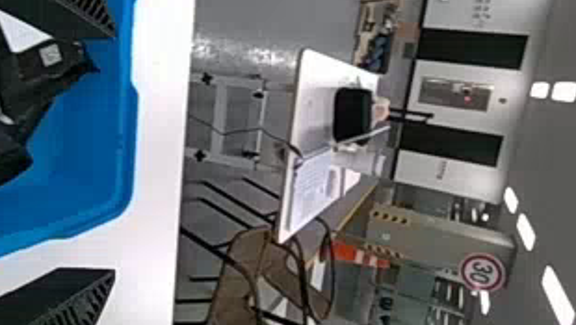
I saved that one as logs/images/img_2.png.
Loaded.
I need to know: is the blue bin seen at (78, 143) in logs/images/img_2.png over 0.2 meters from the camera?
yes
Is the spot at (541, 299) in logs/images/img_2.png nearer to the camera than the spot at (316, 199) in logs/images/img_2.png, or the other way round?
the spot at (316, 199) in logs/images/img_2.png
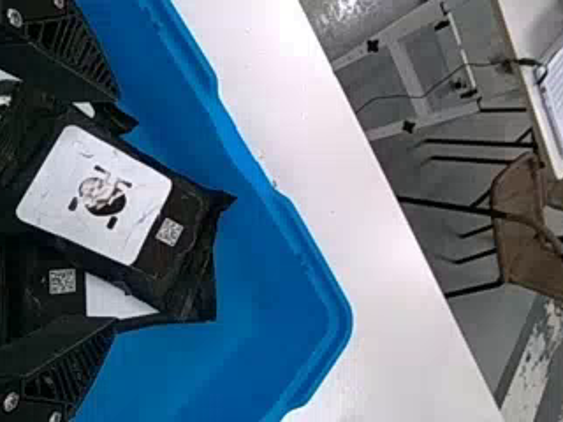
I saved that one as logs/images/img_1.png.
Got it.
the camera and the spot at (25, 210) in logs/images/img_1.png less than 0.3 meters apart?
yes
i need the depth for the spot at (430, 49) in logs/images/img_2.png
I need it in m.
8.4 meters
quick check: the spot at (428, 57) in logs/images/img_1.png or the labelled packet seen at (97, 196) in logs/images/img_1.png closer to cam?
the labelled packet seen at (97, 196) in logs/images/img_1.png
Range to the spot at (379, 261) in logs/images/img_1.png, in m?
0.4 meters
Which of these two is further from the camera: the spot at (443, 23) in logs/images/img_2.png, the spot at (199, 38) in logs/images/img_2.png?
the spot at (443, 23) in logs/images/img_2.png
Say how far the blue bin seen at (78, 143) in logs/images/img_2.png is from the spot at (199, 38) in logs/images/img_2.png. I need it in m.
1.7 meters
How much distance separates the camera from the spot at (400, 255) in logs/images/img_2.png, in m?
8.2 meters
